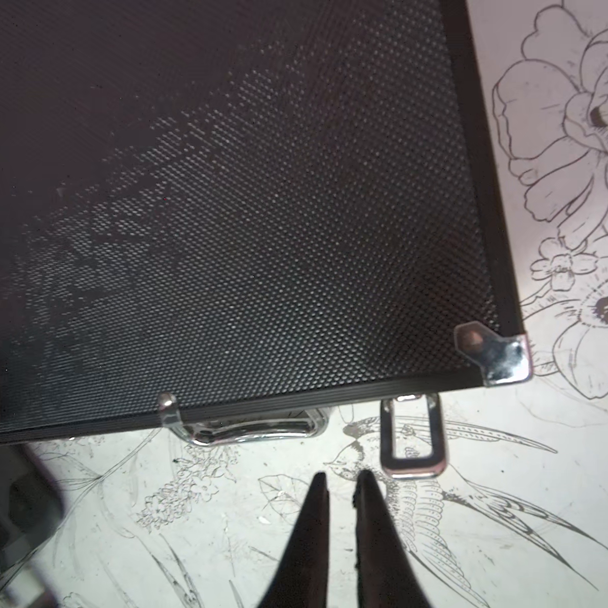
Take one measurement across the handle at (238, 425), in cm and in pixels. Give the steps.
Actual span ≈ 8.4 cm
Opposite edges: (160, 418), (322, 433)
Span in pixels = √((322 − 160)² + (433 − 418)²) = 163 px
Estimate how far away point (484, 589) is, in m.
0.194
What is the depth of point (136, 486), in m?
0.260
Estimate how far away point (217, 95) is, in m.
0.126
